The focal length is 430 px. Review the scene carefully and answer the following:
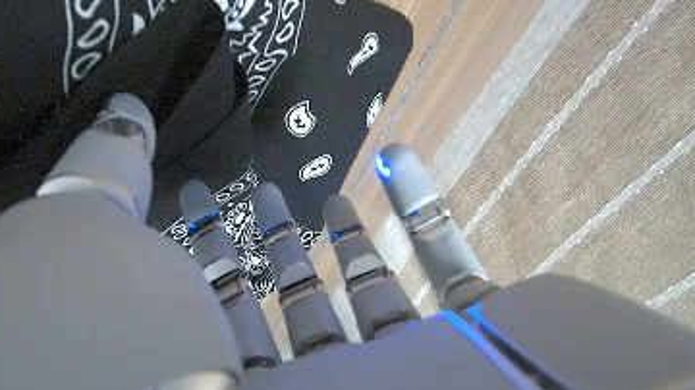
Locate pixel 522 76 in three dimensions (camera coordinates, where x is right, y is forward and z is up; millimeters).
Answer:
(212, 644, 137)

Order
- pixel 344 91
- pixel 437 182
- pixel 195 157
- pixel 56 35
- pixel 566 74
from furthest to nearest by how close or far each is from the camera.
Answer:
pixel 437 182, pixel 566 74, pixel 344 91, pixel 195 157, pixel 56 35

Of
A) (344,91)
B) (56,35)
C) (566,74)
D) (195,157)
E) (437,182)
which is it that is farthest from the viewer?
(437,182)

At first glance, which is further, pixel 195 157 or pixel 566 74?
pixel 566 74

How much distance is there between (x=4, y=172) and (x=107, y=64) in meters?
0.044

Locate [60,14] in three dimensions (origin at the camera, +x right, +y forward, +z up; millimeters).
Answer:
(-76, 104, 45)

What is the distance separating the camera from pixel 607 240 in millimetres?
657

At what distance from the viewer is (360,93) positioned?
0.849 ft

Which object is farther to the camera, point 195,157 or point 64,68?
point 195,157

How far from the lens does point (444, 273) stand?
12.8cm

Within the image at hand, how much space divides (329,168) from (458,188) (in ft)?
1.682

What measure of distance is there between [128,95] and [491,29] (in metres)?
0.437

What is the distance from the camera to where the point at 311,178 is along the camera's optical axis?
27.6 centimetres

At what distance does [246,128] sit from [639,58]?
52.5cm

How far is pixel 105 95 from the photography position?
13.0 centimetres

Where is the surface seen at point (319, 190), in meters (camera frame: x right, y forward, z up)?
(-0.021, 0.289, 0.002)

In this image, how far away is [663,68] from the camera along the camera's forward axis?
564mm

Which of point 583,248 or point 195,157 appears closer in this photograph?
point 195,157

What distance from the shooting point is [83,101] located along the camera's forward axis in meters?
0.124

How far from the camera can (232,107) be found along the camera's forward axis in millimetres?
181

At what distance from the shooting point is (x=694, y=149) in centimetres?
57.4

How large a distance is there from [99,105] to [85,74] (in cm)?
1.1

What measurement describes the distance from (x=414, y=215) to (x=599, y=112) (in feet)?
1.800
